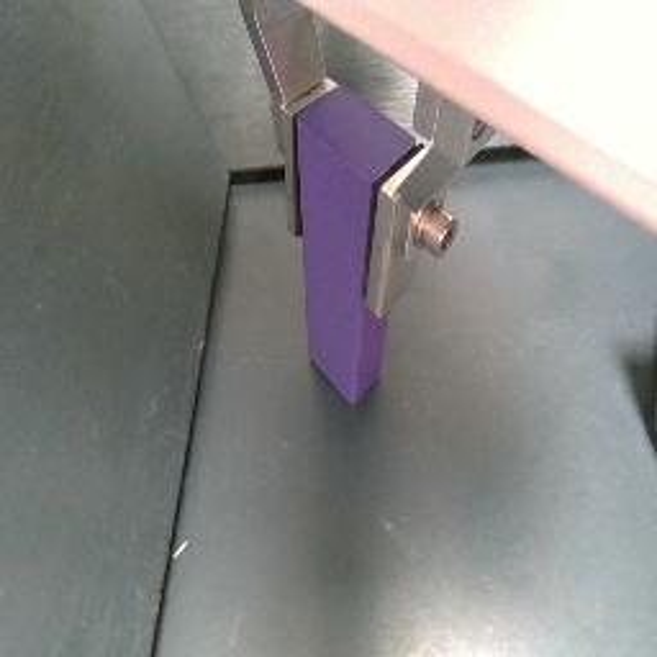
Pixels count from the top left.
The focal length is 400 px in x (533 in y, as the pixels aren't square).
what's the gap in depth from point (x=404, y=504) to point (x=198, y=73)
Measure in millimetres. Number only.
91

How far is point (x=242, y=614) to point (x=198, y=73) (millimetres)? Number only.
238

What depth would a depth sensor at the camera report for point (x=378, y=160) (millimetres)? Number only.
124

